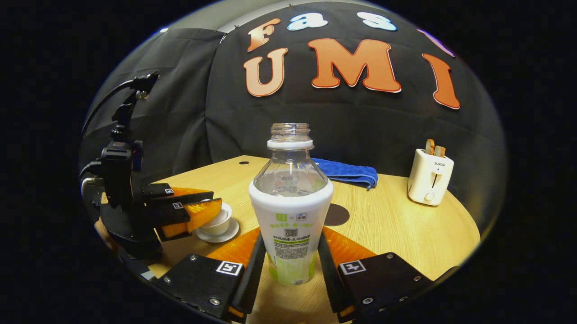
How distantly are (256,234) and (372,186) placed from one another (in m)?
0.401

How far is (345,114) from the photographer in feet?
1.505

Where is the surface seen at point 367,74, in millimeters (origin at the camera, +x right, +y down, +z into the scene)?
(264, -352, 342)

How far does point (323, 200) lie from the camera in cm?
8.6

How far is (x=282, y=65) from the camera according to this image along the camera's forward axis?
1.630 feet

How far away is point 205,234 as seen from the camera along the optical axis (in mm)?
207

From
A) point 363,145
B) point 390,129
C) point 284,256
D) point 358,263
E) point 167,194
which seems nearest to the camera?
point 358,263

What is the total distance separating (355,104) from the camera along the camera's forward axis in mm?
422

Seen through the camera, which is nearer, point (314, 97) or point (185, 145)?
point (314, 97)

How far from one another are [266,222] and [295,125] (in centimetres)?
7.6

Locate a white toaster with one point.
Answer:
[430,177]

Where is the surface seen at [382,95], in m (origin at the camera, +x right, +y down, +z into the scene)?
(0.308, -0.267, 0.356)

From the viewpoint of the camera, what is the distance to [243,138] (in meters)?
0.742

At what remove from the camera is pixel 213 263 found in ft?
0.211

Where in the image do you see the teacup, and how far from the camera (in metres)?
(219, 221), 0.207 metres

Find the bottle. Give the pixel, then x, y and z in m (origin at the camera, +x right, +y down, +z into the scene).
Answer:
(290,211), at (0.001, 0.030, 0.080)

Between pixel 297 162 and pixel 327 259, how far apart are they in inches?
3.38

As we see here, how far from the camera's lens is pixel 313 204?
3.24 inches

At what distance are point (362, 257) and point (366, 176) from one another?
38.3 cm

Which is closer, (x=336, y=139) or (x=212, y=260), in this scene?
(x=212, y=260)
